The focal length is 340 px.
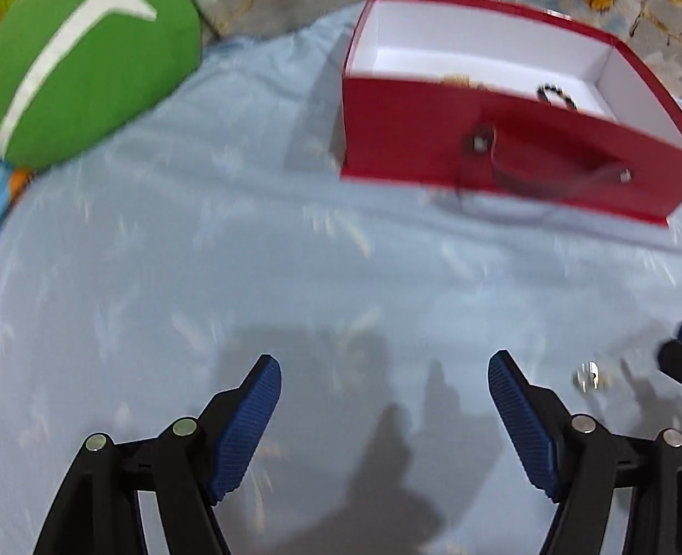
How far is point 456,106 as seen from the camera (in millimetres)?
187

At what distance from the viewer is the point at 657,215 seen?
0.217m

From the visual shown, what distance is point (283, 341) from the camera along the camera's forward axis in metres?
0.185

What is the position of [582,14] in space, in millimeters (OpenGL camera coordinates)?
(342, 390, -293)

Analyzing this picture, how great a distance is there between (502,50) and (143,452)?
1.598ft

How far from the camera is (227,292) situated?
0.205 m

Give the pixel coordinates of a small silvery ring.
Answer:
(588, 376)

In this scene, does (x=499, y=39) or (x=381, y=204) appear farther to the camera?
(x=499, y=39)

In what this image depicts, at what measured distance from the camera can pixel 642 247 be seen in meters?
0.204

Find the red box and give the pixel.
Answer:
(494,148)

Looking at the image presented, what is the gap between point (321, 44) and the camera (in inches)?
14.04

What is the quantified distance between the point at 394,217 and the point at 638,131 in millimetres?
195

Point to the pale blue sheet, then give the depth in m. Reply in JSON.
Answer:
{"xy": [327, 265], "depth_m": 0.212}

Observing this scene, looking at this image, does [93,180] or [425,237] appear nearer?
[425,237]

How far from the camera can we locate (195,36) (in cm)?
36.8

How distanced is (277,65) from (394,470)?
1.337 feet

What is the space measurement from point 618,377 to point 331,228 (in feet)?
0.703

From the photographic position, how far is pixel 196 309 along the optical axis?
19.9 centimetres

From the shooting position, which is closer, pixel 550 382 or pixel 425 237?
pixel 550 382

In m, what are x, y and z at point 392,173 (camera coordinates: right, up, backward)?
(0.038, 0.079, -0.251)

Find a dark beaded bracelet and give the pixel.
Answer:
(555, 98)
